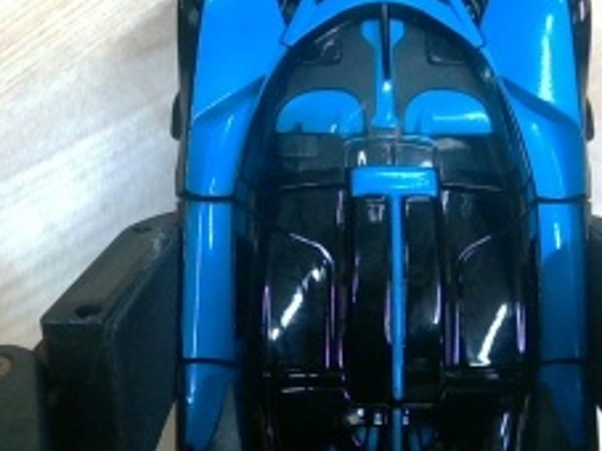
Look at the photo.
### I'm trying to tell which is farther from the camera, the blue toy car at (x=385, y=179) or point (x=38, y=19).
Point (x=38, y=19) is further away.

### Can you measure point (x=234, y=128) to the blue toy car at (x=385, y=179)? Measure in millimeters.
roughly 24 mm

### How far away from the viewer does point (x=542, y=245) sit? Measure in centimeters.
Looks like 8.1 cm.

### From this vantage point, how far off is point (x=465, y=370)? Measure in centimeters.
7.7 cm, roughly.

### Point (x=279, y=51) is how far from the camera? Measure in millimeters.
Somewhere near 88 mm.

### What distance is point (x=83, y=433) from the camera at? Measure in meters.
Around 0.070 m.

